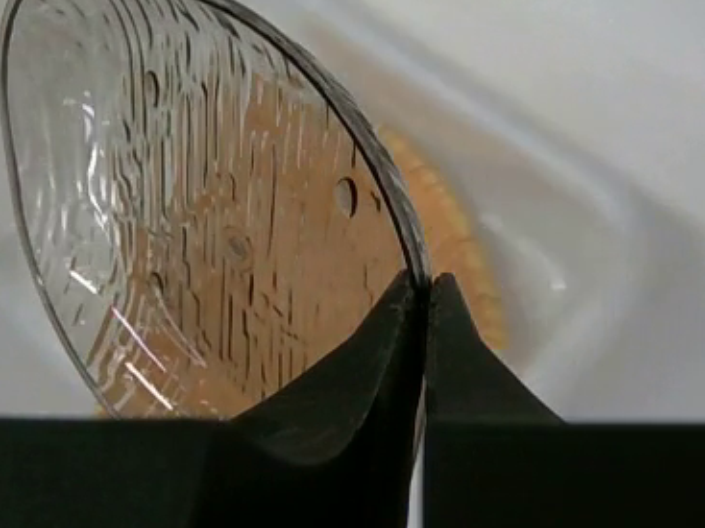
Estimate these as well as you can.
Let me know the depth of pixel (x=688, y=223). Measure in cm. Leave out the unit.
41.1
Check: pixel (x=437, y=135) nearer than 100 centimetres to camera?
Yes.
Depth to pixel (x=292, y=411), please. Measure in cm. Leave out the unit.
8.3
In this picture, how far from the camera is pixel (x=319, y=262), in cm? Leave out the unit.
18.2
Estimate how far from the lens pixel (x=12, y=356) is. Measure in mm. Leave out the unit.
515
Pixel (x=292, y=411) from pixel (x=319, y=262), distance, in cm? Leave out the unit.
10.0
